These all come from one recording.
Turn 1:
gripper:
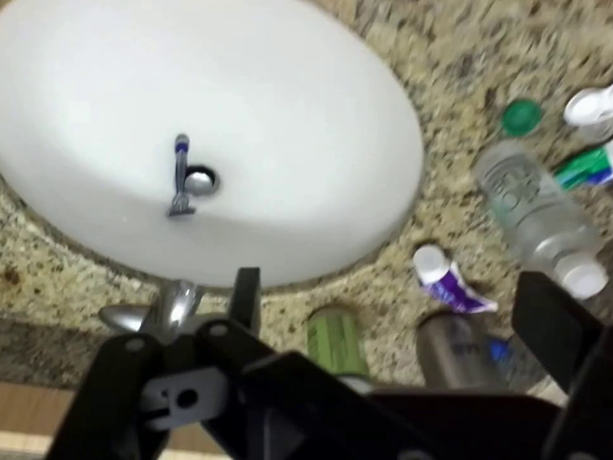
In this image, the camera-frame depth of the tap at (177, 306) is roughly 448 mm.
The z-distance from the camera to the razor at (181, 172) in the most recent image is 431 mm.
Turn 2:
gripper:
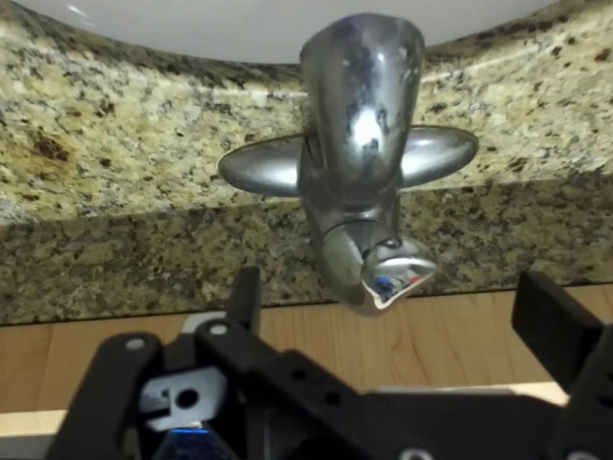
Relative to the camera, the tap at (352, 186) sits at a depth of 194 mm.
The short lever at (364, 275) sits 164 mm from the camera.
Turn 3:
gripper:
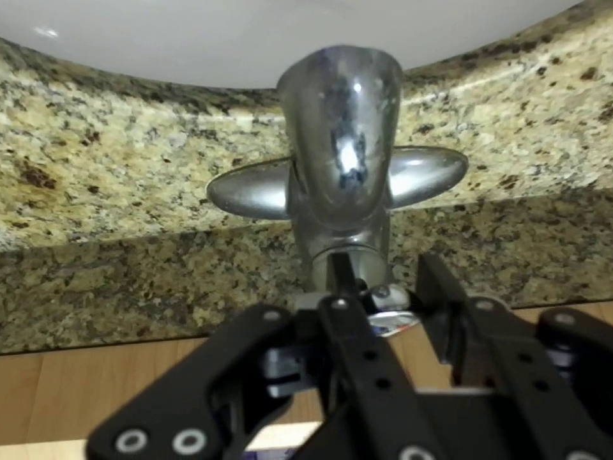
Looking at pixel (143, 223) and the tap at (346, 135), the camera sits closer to the tap at (346, 135).
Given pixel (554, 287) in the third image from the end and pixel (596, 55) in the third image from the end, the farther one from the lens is pixel (596, 55) in the third image from the end.
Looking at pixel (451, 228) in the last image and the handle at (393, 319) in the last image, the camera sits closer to the handle at (393, 319) in the last image.
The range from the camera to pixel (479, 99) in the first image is 391 mm.
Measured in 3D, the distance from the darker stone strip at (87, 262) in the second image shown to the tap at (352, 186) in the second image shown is 221 mm.
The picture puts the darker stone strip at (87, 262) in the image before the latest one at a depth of 328 mm.
